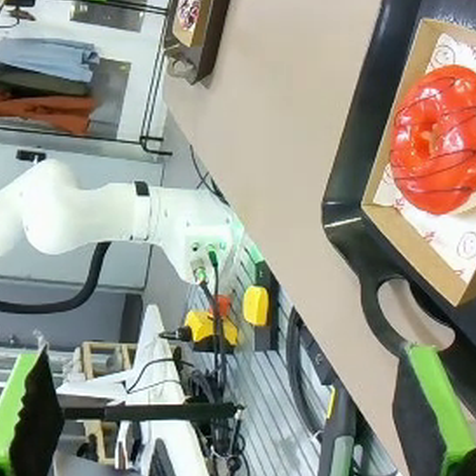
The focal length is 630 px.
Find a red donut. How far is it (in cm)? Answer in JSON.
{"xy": [445, 138], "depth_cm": 35.7}
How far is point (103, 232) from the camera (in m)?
1.135
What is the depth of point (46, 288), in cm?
479.3
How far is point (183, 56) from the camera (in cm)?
111.4
